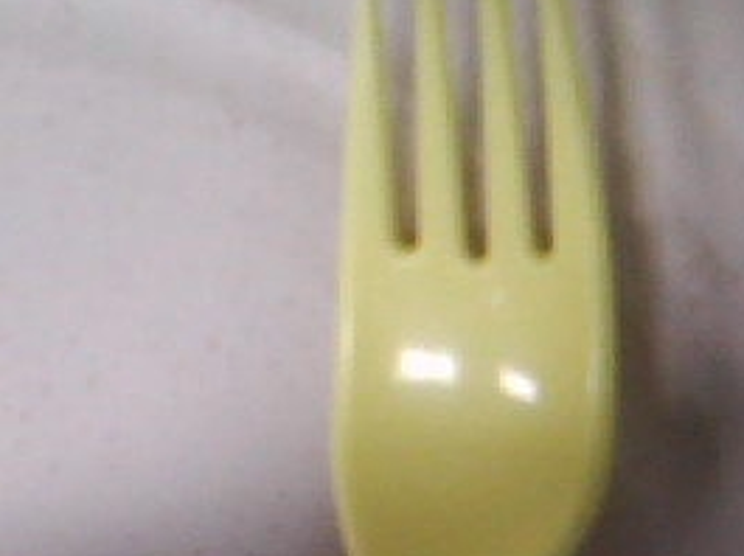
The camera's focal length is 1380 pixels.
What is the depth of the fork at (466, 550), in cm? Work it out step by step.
Real size ≈ 1.8 cm
Endpoints: (348, 550), (573, 550)
Size in pixels = 573 − 348 = 225 px
Depth = focal length × real size ÷ size in pixels = 1380 × 1.8 ÷ 225 = 11.0 cm
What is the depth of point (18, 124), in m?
0.125
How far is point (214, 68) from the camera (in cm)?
12.3
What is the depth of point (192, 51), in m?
0.123
